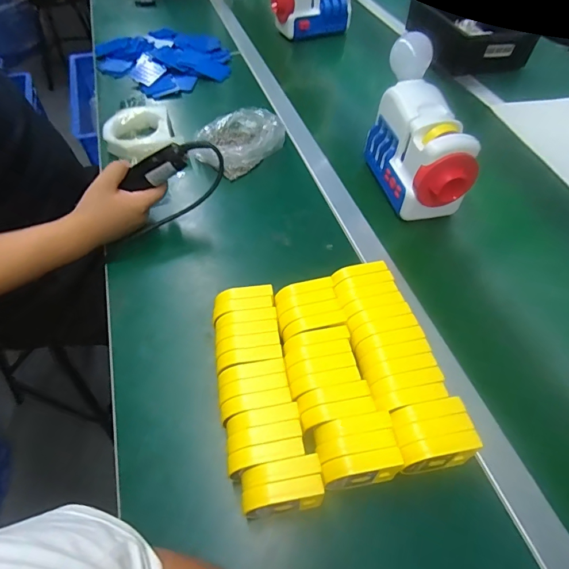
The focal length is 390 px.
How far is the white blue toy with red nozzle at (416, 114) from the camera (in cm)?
58.6
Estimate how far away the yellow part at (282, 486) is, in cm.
36.0
